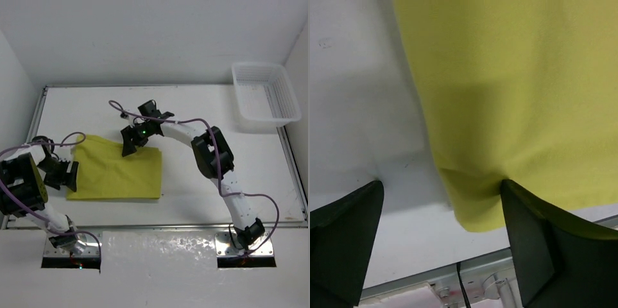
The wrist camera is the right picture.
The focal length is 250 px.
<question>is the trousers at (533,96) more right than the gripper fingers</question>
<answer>Yes</answer>
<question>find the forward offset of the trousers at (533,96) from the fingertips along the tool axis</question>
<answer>About 12 millimeters</answer>
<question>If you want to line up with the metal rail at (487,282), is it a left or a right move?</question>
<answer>Right</answer>
